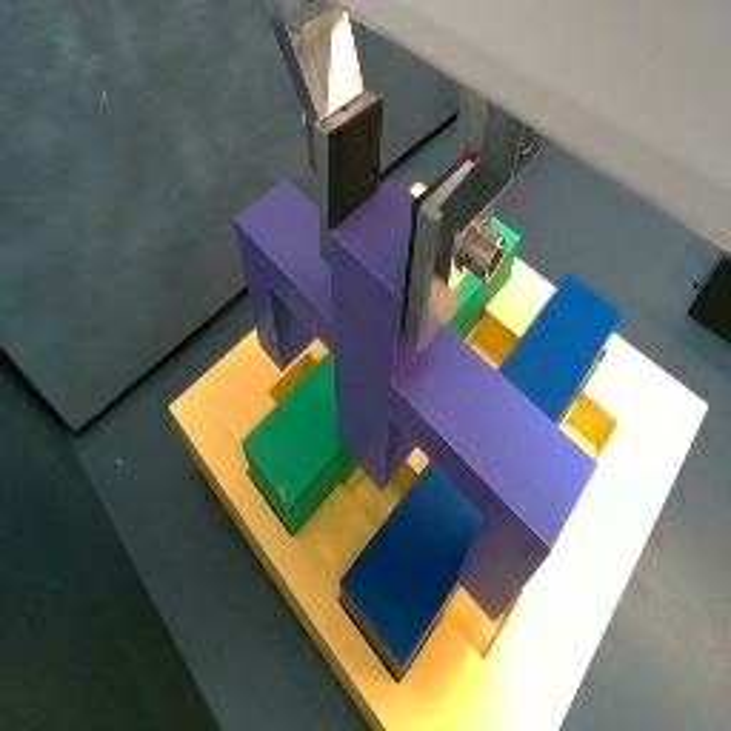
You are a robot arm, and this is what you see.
From where the picture was taken, point [421, 689] is about 0.197 m away.
From where the picture was taken, point [318, 495] is about 0.228 m away.
From where the picture was taken, point [301, 686] is about 0.245 m away.
